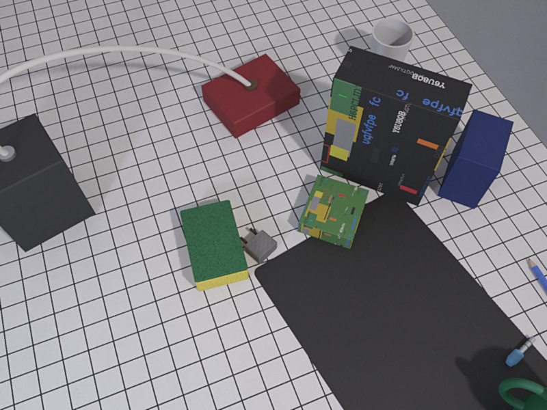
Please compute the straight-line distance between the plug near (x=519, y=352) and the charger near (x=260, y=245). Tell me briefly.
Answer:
Looks like 347 millimetres.
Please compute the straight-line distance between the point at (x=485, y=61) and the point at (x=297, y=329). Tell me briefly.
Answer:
Looks like 1720 millimetres.
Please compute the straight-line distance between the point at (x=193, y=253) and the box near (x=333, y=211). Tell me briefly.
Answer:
Looks like 198 millimetres.
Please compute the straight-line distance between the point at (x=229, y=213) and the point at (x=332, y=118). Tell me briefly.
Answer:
Looks like 186 millimetres.
